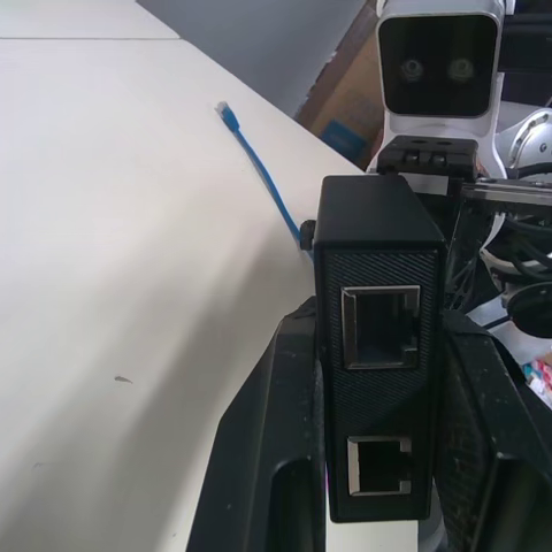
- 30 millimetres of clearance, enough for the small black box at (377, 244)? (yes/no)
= Yes
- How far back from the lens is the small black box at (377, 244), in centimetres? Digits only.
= 7.3
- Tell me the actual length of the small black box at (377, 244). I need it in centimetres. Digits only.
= 7.6
